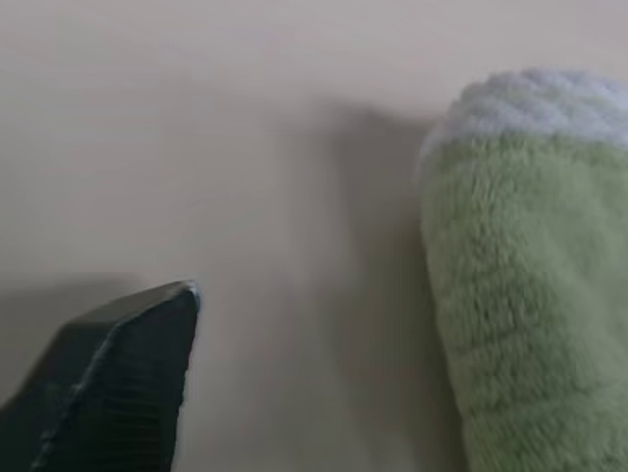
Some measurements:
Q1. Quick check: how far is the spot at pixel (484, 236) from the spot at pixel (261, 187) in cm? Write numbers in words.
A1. Five centimetres.

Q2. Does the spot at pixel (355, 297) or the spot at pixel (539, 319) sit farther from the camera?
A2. The spot at pixel (355, 297).

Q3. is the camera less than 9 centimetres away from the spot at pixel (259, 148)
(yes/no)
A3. No.

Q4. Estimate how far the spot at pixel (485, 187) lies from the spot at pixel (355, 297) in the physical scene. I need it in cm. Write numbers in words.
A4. Three centimetres.

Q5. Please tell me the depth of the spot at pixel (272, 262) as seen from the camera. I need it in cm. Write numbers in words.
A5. Thirteen centimetres.

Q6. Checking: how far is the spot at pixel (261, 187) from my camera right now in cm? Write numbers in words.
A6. Fourteen centimetres.

